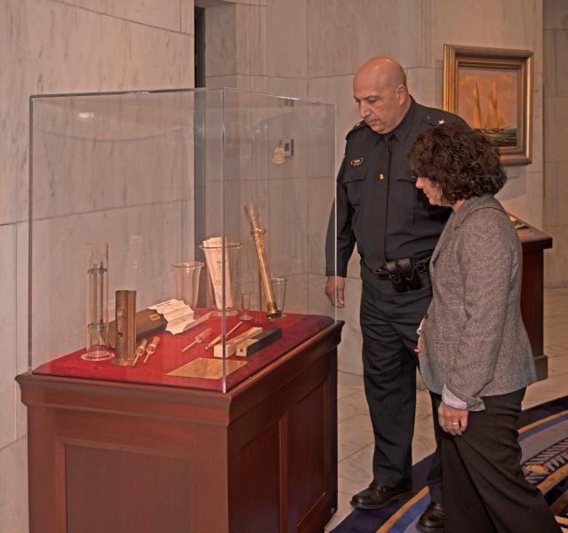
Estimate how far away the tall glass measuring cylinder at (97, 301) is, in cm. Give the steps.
Edge pixels: (97, 243), (97, 361)
True size parallel to the image plane: about 37.3 cm
Apparent size = 361 - 243 = 118 px
Focal length: about 920 px
Distance from the camera = focal length * true size / apparent size = 920 * 37.3 / 118 = 290.8 cm
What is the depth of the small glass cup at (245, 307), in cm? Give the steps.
Edge pixels: (245, 291), (245, 321)
True size parallel to the image plane: about 9.6 cm
Apparent size = 321 - 291 = 30 px
Distance from the camera = focal length * true size / apparent size = 920 * 9.6 / 30 = 294.4 cm
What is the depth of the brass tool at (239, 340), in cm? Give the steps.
Edge pixels: (213, 353), (263, 330)
True size parallel to the image plane: about 16.9 cm
Apparent size = sqrt((263 - 213)^2 + (353 - 330)^2) = 55 px
Distance from the camera = focal length * true size / apparent size = 920 * 16.9 / 55 = 282.7 cm
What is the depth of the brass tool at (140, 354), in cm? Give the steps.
Edge pixels: (143, 338), (135, 365)
True size parallel to the image plane: about 8.7 cm
Apparent size = sqrt((143 - 135)^2 + (365 - 338)^2) = 28 px
Distance from the camera = focal length * true size / apparent size = 920 * 8.7 / 28 = 285.9 cm
